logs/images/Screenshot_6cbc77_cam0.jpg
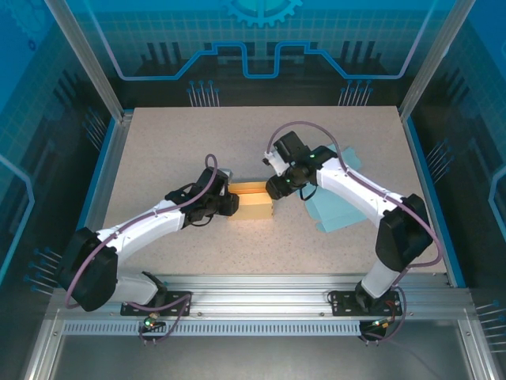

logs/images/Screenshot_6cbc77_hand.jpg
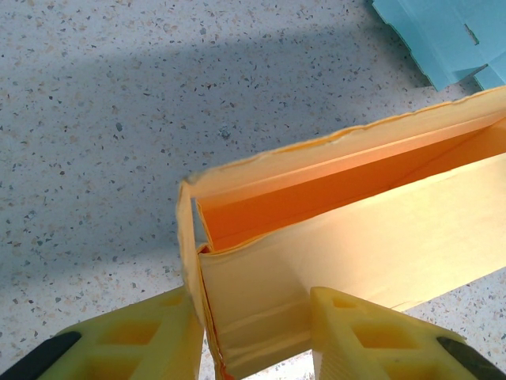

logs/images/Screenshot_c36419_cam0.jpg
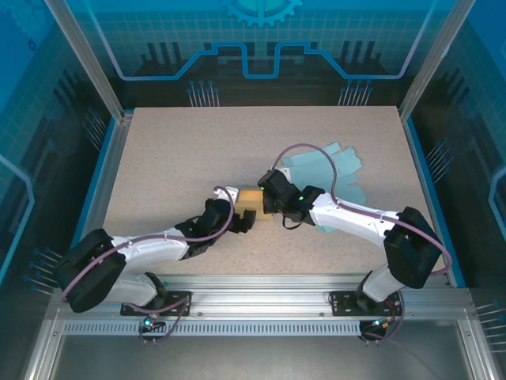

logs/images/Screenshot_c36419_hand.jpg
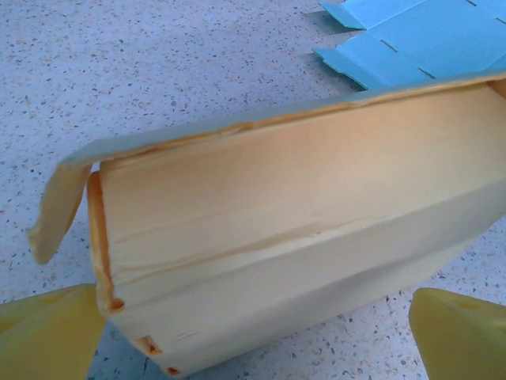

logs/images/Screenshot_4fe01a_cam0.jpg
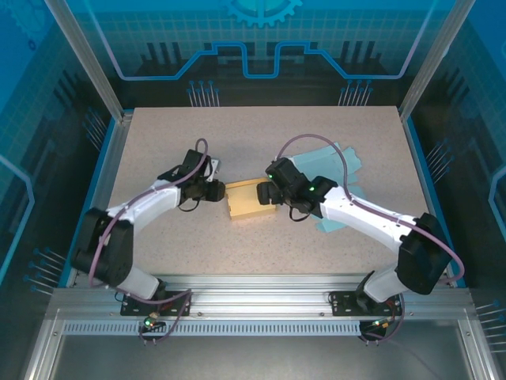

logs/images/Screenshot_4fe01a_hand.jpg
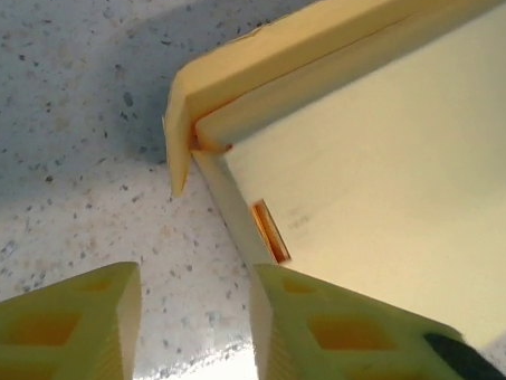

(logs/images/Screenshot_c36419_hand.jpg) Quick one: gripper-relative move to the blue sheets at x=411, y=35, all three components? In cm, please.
The fingertips need to go 14.9 cm right, 7.1 cm up and 26.9 cm forward.
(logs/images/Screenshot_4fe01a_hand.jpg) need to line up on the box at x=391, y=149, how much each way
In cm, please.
6.3 cm right and 0.2 cm up in the end effector's frame.
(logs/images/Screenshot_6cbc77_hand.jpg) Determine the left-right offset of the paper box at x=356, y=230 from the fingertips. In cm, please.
Roughly 3.1 cm right.
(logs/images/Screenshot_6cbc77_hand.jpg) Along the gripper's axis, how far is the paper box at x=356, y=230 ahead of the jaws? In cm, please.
That'd be 1.5 cm.
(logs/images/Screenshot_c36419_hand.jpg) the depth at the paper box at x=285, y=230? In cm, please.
It's about 7.3 cm away.
